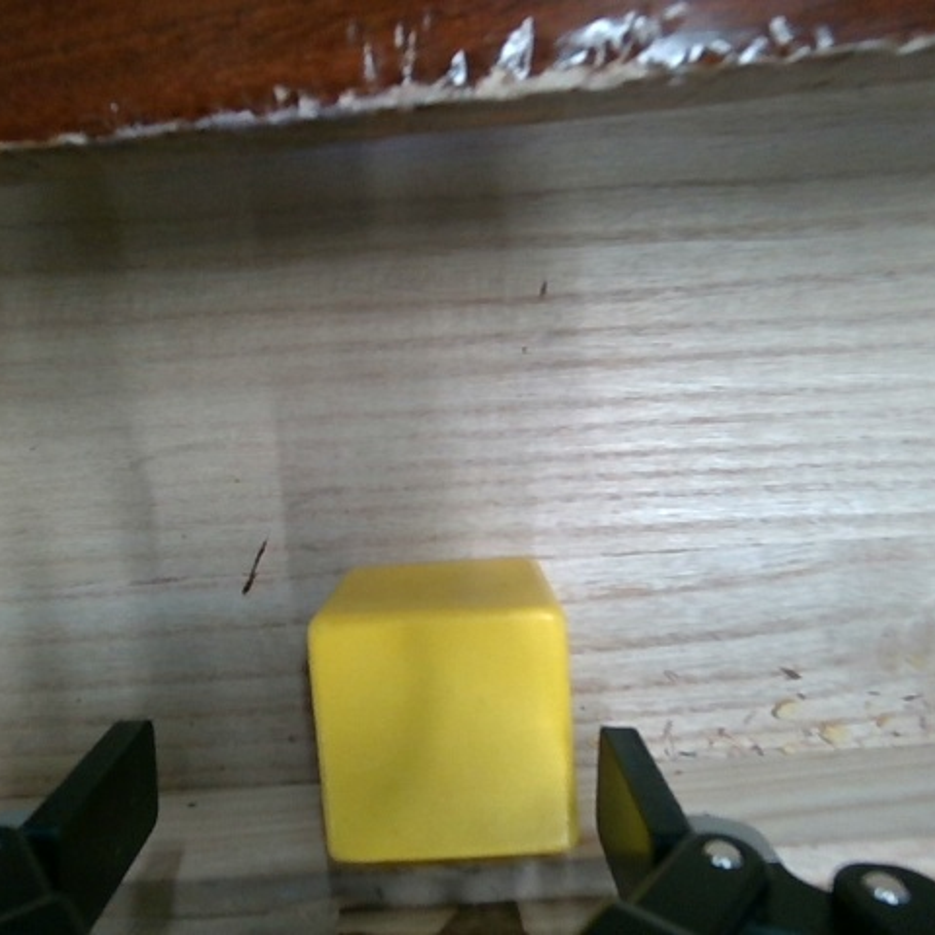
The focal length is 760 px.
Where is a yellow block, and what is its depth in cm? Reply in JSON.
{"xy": [439, 661], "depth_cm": 14.4}
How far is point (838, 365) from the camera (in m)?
0.18
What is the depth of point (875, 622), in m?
0.19
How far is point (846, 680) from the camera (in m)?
0.19
